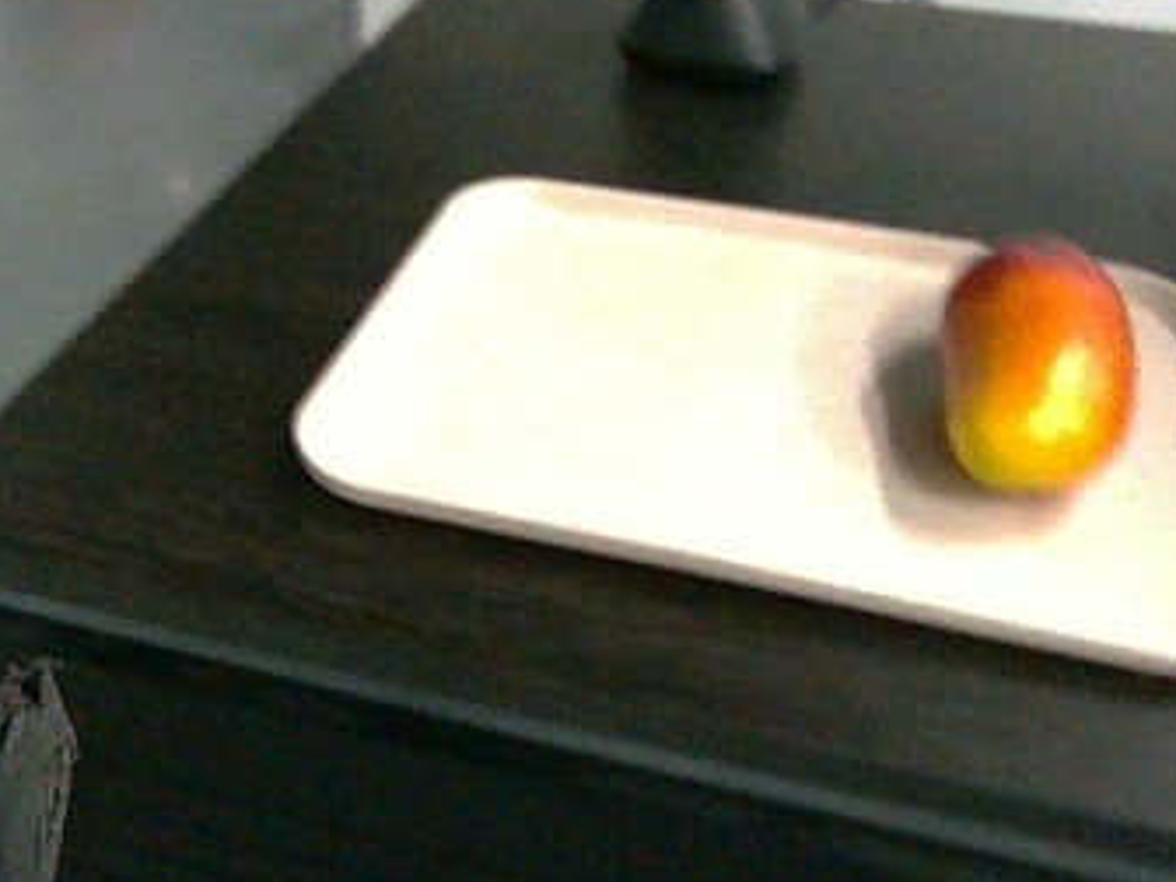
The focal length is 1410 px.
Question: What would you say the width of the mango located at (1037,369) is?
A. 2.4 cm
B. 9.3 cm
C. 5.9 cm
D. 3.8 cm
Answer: C. 5.9 cm

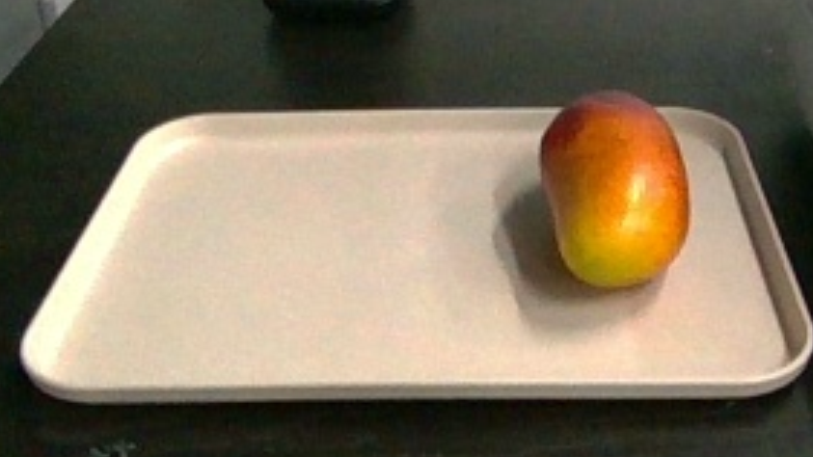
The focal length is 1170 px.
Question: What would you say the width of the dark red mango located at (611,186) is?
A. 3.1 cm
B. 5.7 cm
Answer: B. 5.7 cm

